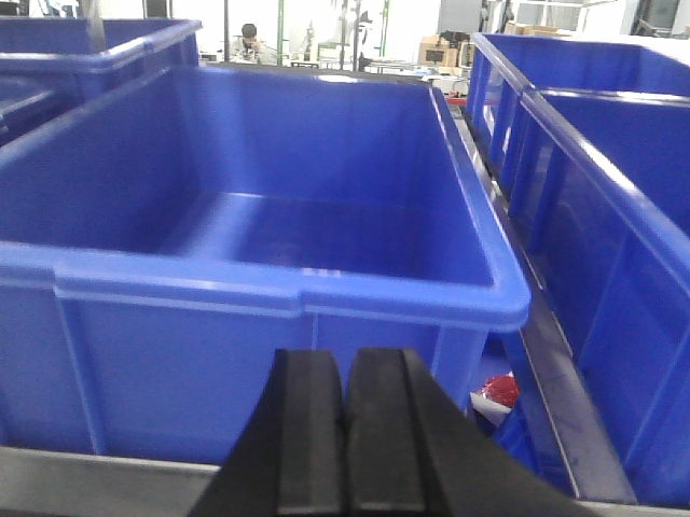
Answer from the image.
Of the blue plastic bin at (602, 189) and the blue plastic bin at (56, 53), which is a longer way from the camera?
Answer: The blue plastic bin at (56, 53)
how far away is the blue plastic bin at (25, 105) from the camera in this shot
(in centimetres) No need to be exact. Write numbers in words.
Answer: Fifty-two centimetres
